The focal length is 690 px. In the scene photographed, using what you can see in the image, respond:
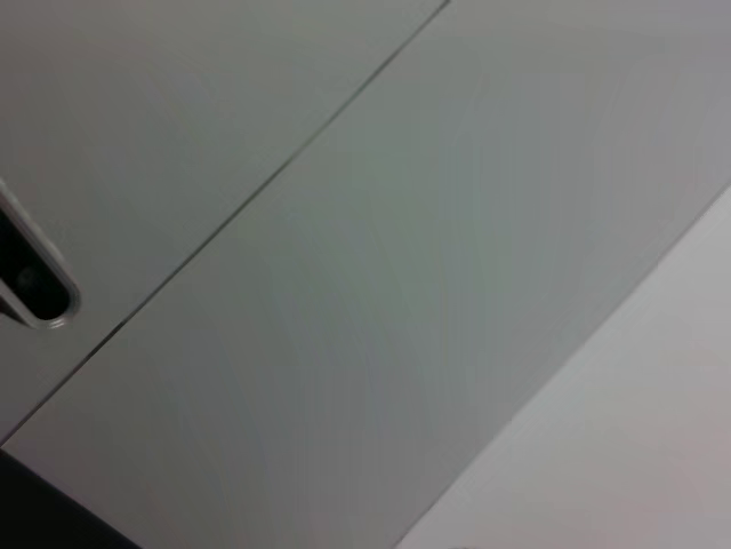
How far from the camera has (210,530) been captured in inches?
25.65

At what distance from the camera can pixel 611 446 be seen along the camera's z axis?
638mm

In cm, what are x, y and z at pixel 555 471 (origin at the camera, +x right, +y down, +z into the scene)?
(17.2, 18.4, 65.6)

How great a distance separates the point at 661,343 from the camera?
2.256ft

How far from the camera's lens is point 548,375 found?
74.4 centimetres

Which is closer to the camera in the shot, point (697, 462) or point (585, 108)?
point (697, 462)

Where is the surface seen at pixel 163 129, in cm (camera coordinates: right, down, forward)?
(-17.6, -12.3, 58.6)

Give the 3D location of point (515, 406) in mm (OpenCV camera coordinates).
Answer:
(151, 138, 737)

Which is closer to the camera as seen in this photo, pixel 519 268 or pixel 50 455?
pixel 50 455

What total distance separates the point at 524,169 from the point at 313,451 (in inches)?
13.74

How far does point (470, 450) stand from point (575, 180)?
0.301m

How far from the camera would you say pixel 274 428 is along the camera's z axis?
0.656 meters

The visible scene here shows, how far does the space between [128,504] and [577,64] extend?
0.600m

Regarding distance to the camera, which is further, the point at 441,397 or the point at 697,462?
the point at 441,397

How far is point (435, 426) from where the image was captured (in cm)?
71.0

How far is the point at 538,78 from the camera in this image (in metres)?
0.689

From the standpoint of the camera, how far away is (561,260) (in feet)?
2.392

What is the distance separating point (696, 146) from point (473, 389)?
1.185 feet

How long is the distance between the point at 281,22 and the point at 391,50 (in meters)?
0.103

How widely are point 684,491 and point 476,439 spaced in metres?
0.216

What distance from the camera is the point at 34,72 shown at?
1.800 feet
